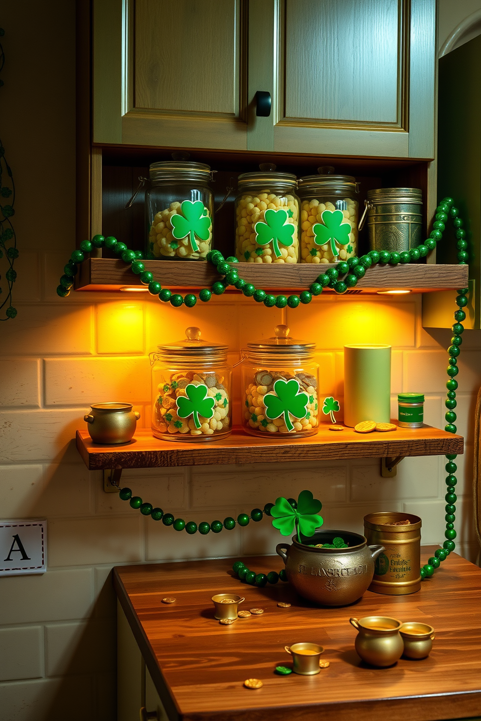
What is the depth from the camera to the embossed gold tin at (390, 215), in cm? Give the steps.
Edge pixels: (392, 187), (392, 252)
True size parallel to the image plane ≈ 13.8 cm
Size in the image = 252 − 187 = 65 px
Focal length ≈ 700 px
Distance = focal length × true size / size in the image = 700 × 13.8 / 65 = 148.6 cm
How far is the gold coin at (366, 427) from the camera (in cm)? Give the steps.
Edge pixels: (354, 426), (375, 426)
True size parallel to the image plane ≈ 4.8 cm
Size in the image = 375 − 354 = 21 px
Distance = focal length × true size / size in the image = 700 × 4.8 / 21 = 160.0 cm
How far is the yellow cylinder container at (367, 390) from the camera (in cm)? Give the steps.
Edge pixels: (354, 343), (353, 427)
True size parallel to the image plane ≈ 19.6 cm
Size in the image = √((354 − 353)² + (427 − 343)²) = 84 px
Distance = focal length × true size / size in the image = 700 × 19.6 / 84 = 163.3 cm
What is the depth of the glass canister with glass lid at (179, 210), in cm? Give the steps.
Edge pixels: (179, 161), (179, 259)
True size parallel to the image plane ≈ 19.8 cm
Size in the image = 259 − 161 = 98 px
Distance = focal length × true size / size in the image = 700 × 19.8 / 98 = 141.4 cm
